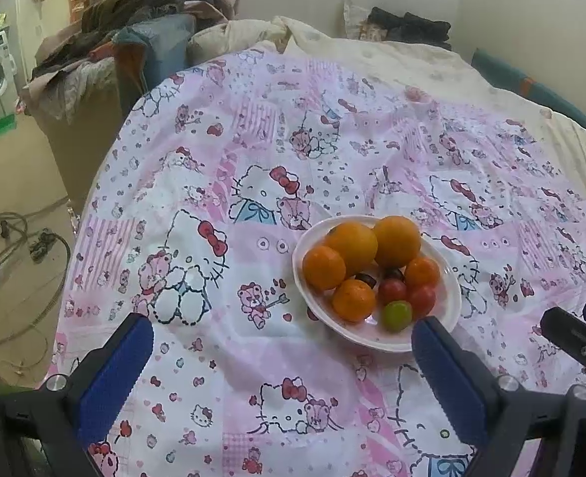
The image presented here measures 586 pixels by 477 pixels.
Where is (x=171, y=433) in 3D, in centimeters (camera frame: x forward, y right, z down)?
(18.3, -8.9, 14.6)

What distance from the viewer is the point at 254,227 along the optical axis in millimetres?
358

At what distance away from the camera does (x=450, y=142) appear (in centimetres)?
55.5

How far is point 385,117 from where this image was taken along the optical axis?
58.4 cm

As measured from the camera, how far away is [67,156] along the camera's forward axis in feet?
2.260

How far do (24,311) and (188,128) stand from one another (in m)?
0.830

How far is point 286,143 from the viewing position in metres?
0.533

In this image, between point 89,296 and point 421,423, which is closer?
point 421,423

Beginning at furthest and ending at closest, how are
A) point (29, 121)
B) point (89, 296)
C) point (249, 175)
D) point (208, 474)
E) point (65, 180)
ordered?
point (29, 121) > point (65, 180) > point (249, 175) > point (89, 296) > point (208, 474)

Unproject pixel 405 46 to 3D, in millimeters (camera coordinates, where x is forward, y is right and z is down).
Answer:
(1144, 526, -872)

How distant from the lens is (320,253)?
0.978ft

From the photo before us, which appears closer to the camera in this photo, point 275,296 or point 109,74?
point 275,296

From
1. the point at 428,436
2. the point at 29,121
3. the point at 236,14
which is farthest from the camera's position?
the point at 29,121

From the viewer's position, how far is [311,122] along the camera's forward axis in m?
0.551

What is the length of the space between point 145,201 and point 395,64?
116.7 cm

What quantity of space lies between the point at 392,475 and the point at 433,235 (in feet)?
1.023

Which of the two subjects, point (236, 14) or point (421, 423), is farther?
point (236, 14)

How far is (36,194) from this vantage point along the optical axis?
3.381 ft

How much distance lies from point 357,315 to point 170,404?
7.33 inches

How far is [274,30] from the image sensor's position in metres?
0.877

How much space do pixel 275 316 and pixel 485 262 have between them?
0.302 m

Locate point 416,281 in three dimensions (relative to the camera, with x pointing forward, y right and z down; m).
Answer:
(0.322, 0.138, 0.048)

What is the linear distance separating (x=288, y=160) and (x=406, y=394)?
1.225 ft
